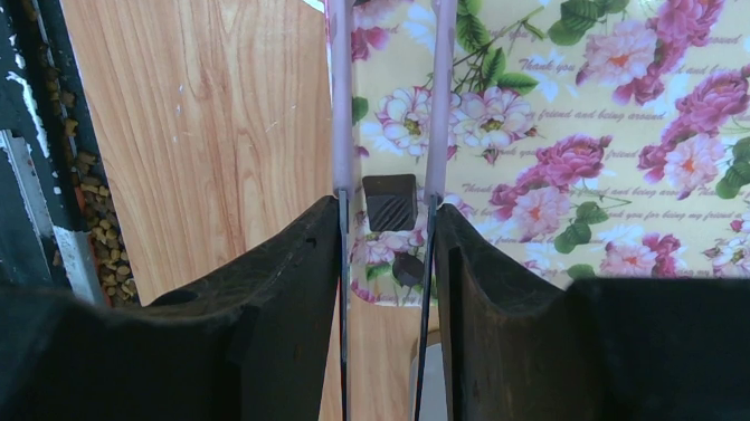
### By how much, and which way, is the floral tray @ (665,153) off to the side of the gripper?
My estimate is 5.4 in to the right.

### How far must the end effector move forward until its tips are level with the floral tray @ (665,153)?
Around 2.9 in forward.

